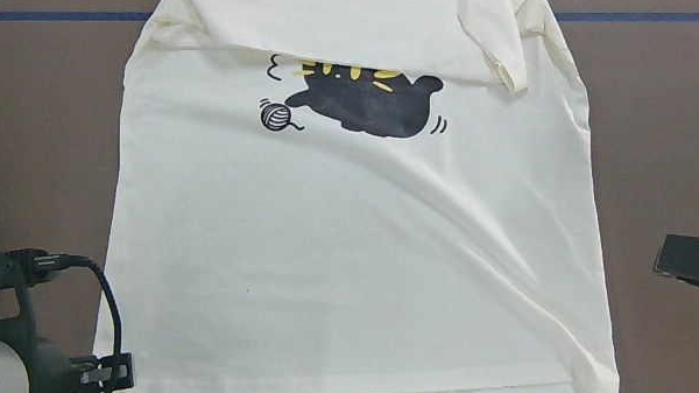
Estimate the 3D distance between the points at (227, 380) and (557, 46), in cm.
47.9
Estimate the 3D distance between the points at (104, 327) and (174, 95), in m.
0.241
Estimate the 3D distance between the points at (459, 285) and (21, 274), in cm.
39.9
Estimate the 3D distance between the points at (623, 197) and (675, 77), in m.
0.154
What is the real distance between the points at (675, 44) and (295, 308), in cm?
49.5
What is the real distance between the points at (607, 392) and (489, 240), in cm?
17.3
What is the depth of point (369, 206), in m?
0.820
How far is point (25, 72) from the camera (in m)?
0.866
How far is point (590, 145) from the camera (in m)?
0.846
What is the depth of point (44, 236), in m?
0.811
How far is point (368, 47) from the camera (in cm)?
87.5
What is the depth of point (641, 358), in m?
0.773
